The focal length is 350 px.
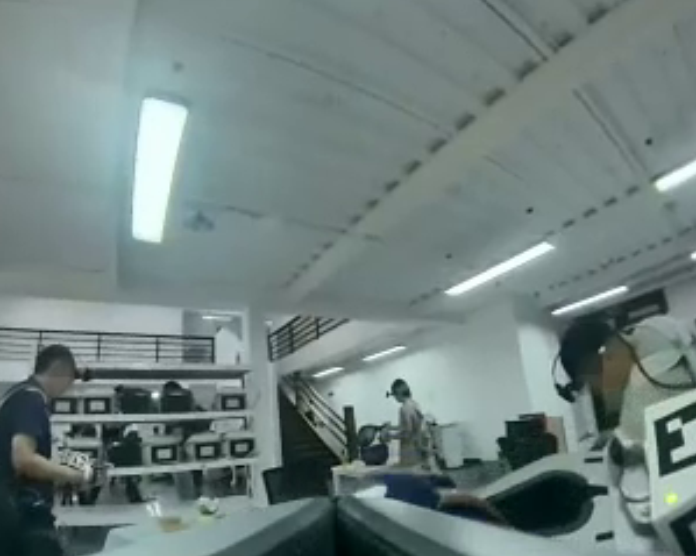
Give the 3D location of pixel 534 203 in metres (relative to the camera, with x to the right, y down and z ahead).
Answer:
(1.655, -0.697, 2.972)

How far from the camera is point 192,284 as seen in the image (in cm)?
352.5

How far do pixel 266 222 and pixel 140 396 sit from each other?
1783 millimetres

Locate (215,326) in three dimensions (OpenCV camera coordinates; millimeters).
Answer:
(-3278, 1159, 8254)

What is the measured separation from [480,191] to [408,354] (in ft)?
11.250

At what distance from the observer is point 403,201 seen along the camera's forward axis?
2.594 metres

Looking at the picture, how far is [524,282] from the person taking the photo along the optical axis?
15.689 feet

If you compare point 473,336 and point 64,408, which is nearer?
point 64,408

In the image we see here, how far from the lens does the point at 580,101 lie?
1.911 metres

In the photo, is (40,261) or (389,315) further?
(389,315)

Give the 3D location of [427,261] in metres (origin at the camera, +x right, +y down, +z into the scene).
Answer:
(0.868, -0.189, 3.844)

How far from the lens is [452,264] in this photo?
400.6cm

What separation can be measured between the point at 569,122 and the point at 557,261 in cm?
257.1

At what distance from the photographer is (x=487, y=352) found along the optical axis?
4.831m

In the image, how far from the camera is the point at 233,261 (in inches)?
129.75

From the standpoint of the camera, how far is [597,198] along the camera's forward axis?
2.944 m

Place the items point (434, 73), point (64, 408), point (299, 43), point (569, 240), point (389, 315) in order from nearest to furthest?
1. point (299, 43)
2. point (434, 73)
3. point (64, 408)
4. point (569, 240)
5. point (389, 315)

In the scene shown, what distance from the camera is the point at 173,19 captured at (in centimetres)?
126.2

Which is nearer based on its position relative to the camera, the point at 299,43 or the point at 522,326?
the point at 299,43

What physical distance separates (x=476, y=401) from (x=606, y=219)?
2964 millimetres

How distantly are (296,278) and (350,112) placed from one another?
2.175 m

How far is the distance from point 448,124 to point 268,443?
2.998m

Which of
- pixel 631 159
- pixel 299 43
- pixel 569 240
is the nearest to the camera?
pixel 299 43
